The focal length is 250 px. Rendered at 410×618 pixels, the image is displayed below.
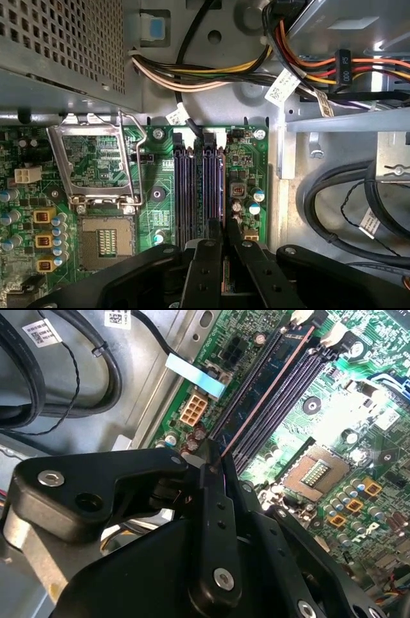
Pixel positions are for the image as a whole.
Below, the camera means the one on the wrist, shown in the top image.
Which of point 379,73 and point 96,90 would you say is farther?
point 379,73

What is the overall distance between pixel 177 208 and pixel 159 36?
0.407 feet

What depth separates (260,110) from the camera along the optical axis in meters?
0.190

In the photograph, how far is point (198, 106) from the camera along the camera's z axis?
0.188 meters

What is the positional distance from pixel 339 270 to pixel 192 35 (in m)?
0.170

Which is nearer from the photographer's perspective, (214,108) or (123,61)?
(123,61)

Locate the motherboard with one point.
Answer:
(247, 161)

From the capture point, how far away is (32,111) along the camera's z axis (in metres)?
0.166

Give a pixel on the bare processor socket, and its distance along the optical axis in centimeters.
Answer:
[106,240], 18.7 centimeters

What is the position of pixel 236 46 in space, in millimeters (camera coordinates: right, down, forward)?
(22, -82, 185)

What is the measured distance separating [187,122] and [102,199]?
0.265 feet

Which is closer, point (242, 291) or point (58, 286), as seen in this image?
point (242, 291)

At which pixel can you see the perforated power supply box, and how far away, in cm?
(58,45), 7.9 cm

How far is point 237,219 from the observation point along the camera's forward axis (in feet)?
0.586

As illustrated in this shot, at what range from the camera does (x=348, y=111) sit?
18.4 centimetres

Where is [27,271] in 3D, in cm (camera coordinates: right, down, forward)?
(-13.4, 8.7, 18.9)

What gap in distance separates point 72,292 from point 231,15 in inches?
7.47

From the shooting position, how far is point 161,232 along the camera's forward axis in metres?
0.187

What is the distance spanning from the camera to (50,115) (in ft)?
0.603

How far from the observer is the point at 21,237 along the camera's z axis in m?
0.187
